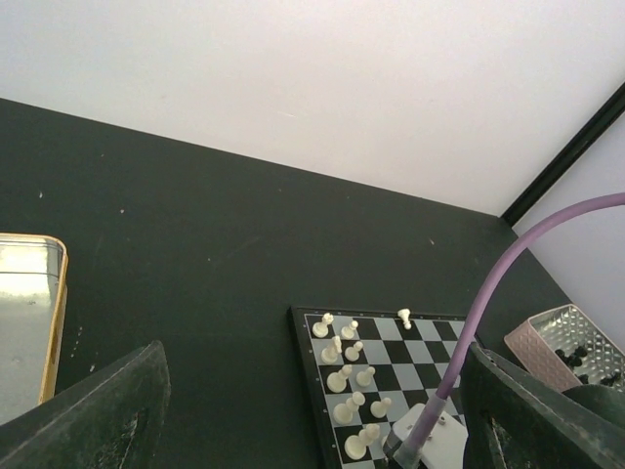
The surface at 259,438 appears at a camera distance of 33.5 cm.
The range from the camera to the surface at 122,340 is 35.0 cm.
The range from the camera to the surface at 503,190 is 91.3 cm.
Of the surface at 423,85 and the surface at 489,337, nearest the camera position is the surface at 489,337.
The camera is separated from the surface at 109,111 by 59.9 cm.
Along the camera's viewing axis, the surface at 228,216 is 53.2 cm out.
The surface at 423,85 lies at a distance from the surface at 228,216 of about 42.1 cm.
